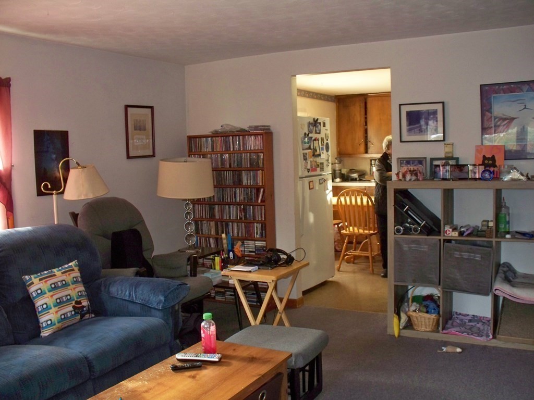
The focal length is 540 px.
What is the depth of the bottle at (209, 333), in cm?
267.0
